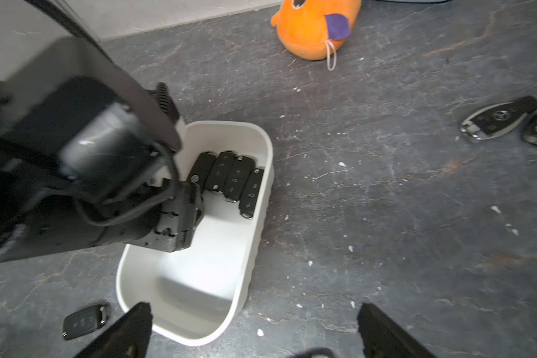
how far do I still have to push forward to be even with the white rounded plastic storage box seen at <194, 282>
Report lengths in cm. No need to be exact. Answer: 15
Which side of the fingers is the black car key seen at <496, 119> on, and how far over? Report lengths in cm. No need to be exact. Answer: 27 to the right
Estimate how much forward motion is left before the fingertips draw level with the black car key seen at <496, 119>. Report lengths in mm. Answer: 188
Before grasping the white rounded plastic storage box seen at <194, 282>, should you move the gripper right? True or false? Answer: false
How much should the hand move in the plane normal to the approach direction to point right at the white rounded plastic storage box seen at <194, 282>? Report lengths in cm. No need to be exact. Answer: 9 to the left; 15 down
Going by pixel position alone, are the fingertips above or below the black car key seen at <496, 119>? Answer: below
